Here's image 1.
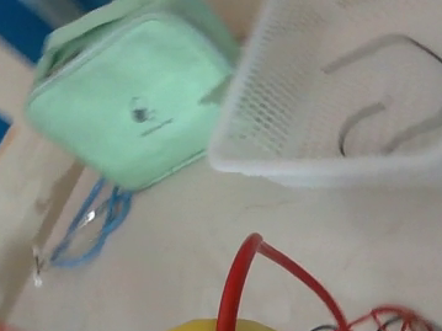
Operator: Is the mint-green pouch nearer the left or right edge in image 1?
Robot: Left
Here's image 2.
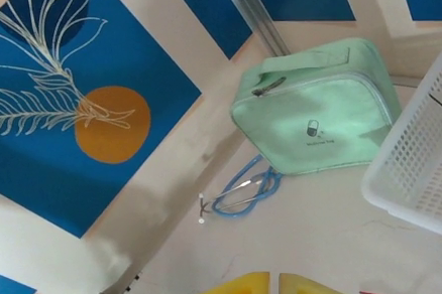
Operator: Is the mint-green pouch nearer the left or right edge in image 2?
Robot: Right
